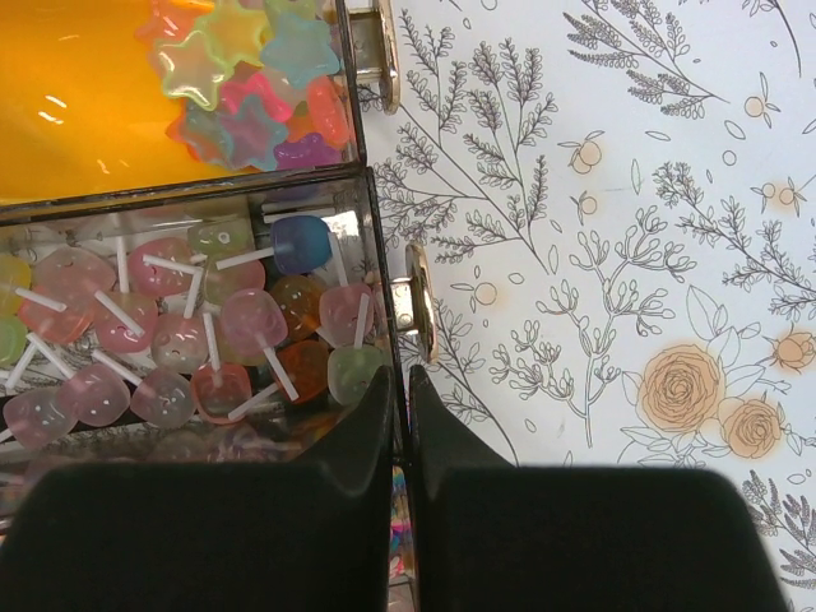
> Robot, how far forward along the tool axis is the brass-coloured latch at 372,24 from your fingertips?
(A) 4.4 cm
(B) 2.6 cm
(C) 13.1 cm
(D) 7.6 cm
(D) 7.6 cm
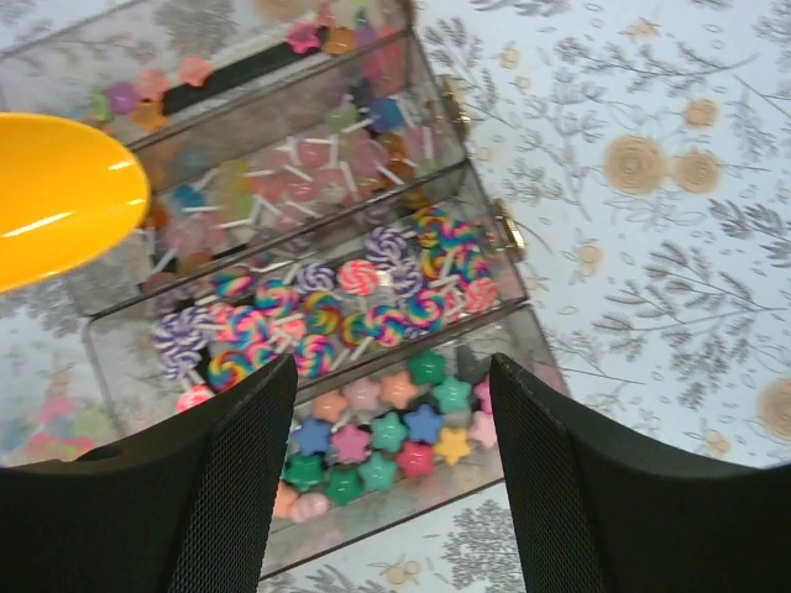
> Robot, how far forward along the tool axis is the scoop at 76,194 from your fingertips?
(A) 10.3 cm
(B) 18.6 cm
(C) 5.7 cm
(C) 5.7 cm
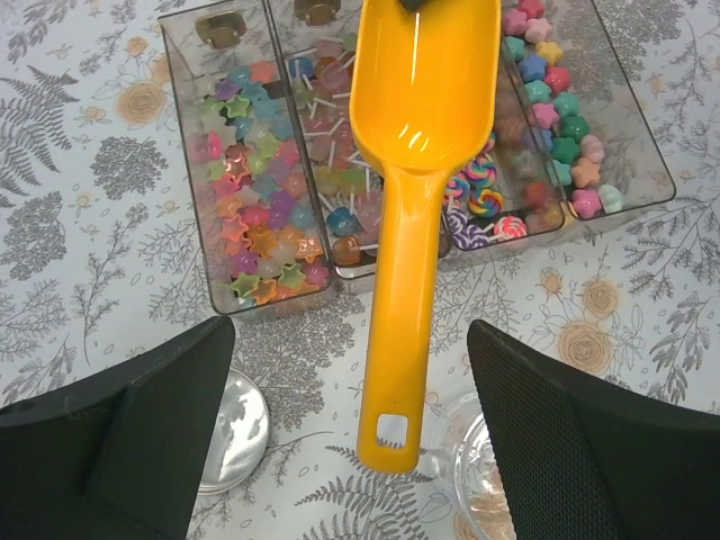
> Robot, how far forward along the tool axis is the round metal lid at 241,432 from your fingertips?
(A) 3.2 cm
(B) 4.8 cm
(A) 3.2 cm
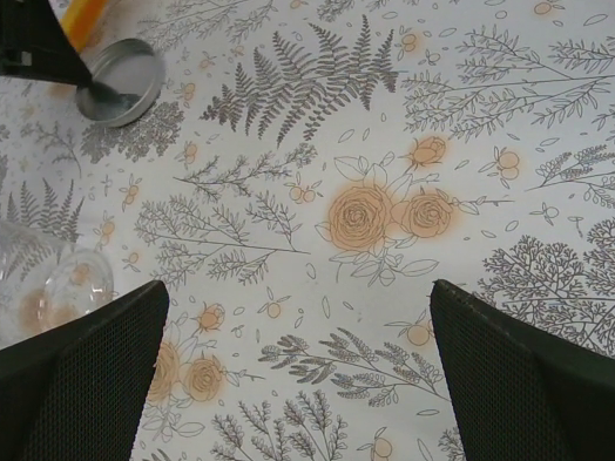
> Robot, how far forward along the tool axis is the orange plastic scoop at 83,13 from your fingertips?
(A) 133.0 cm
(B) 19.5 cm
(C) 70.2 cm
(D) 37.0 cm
(D) 37.0 cm
